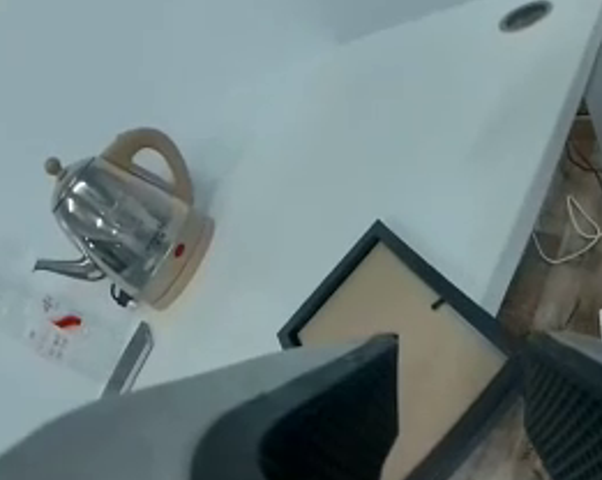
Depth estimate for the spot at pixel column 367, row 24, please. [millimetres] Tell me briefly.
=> It's roughly 735 millimetres from the lens.
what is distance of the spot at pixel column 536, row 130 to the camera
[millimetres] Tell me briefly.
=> 194 millimetres or so.
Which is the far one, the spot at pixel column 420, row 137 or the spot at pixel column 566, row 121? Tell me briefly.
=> The spot at pixel column 420, row 137 sits farther back.
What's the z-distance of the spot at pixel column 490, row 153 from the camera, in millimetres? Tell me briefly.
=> I'd estimate 219 millimetres.
